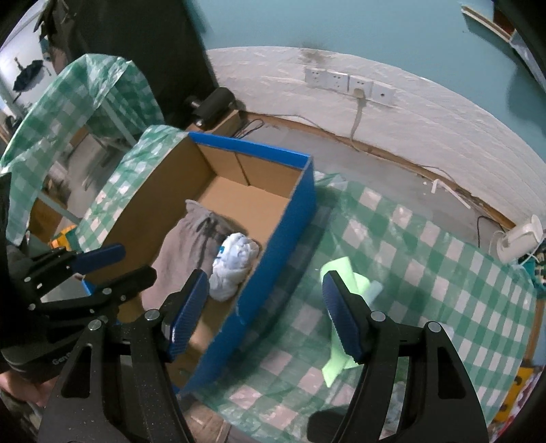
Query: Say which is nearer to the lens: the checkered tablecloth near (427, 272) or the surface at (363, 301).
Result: The surface at (363, 301), it seems.
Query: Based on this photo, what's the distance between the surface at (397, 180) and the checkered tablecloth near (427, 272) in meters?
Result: About 0.605 m.
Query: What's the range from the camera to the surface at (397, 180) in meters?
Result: The depth is 0.714 m.
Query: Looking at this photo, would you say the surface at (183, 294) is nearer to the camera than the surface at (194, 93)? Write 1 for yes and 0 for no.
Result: 1
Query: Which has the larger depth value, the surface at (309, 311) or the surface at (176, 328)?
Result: The surface at (309, 311) lies farther out.
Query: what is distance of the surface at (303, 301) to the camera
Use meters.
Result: 0.253 m or so.
